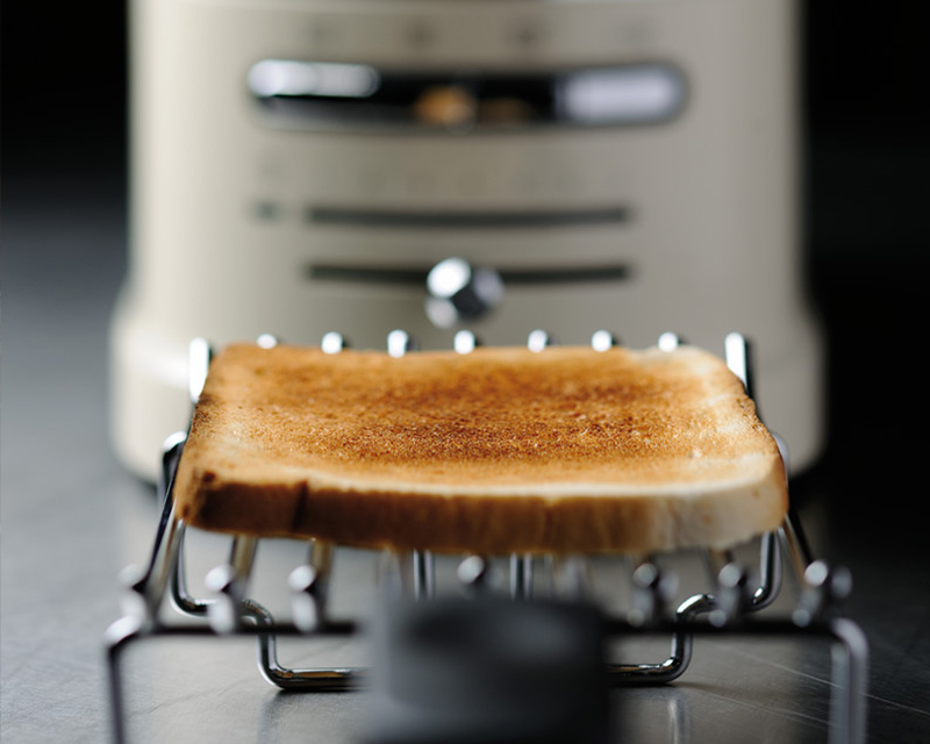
Q1. Quick check: how far is the slice of toasted bread at (481, 451) from the toaster control knob at (460, 292)?
A1. 15 cm.

Q2. Not the length, the width: how wide is the toaster control knob at (460, 292)?
A2. 2 cm.

Q3. How long is the slice of toasted bread at (481, 451) from one end to the other?
A3. 11 cm.

Q4. From this vantage point, how far off is the toaster control knob at (460, 292)?
A4. 56 cm.

